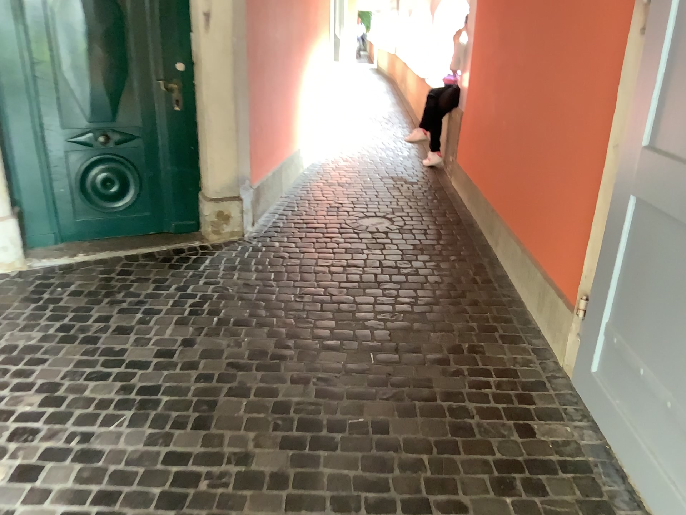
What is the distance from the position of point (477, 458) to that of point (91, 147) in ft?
9.25

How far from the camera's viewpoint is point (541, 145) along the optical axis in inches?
111

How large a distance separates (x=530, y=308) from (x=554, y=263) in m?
0.34

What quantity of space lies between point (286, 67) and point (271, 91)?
1.69 feet

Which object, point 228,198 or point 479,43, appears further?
point 479,43

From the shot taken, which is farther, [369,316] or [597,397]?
[369,316]

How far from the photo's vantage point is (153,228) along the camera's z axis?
12.3 feet

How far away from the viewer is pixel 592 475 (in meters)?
1.90

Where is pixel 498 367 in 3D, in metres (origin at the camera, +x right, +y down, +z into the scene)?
(0.69, 0.47, 2.44)

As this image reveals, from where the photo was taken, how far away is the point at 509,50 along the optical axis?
3.42 metres

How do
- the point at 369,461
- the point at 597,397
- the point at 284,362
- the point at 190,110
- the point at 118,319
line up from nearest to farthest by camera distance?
the point at 369,461, the point at 597,397, the point at 284,362, the point at 118,319, the point at 190,110

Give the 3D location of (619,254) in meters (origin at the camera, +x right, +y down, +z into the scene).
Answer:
(0.97, -0.01, 1.95)

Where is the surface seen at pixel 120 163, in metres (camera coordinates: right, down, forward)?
(-1.35, -0.59, 3.55)

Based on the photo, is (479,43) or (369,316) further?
(479,43)

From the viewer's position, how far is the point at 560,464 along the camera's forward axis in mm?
1937

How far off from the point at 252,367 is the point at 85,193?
1846 mm

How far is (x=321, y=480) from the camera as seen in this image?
1.85m

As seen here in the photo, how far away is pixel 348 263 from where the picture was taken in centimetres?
340

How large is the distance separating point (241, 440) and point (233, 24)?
8.00 feet

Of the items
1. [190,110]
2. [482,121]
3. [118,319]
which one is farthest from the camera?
[482,121]

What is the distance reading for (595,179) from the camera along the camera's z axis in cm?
222

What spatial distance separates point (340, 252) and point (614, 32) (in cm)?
193

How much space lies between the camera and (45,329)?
2.68m
